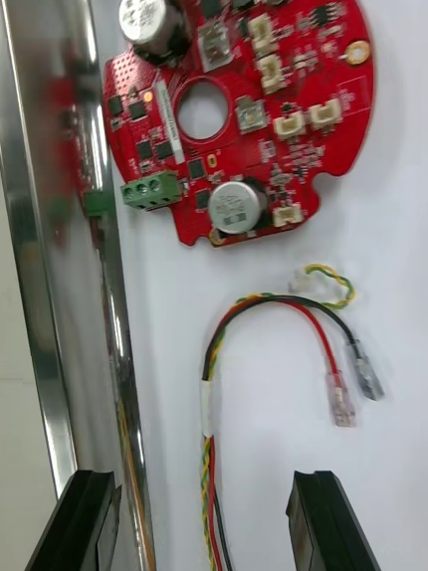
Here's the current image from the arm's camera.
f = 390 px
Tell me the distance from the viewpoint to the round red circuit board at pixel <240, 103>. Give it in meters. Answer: about 0.126 m
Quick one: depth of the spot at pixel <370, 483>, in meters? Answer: about 0.155 m
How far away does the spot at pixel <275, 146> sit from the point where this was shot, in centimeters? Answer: about 12.7 cm
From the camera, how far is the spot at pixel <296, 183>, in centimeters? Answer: about 12.8 cm
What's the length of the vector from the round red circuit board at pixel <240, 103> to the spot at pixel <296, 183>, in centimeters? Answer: about 3.1 cm
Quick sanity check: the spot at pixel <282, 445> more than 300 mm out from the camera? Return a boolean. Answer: false
